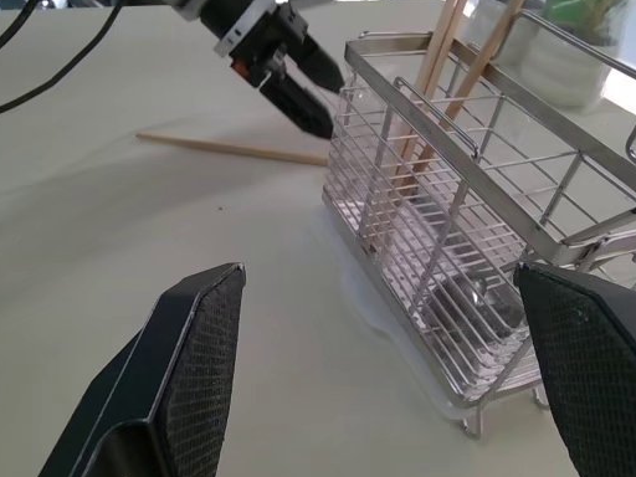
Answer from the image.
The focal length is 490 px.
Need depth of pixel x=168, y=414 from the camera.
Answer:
~60 mm
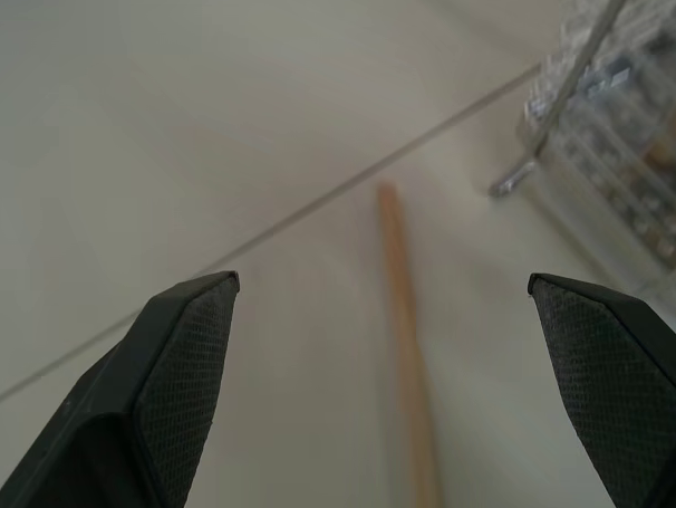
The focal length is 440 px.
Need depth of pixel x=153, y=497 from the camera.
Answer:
~63 mm
